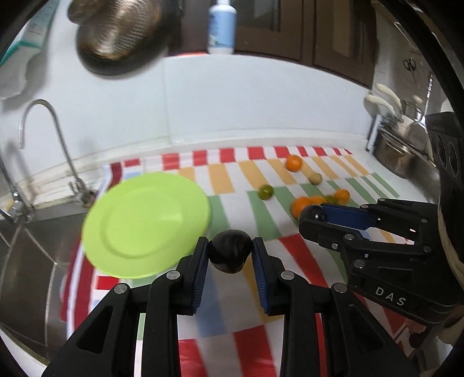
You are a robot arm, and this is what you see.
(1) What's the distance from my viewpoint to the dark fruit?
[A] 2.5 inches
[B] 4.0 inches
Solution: [B]
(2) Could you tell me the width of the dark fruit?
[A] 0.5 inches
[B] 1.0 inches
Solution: [B]
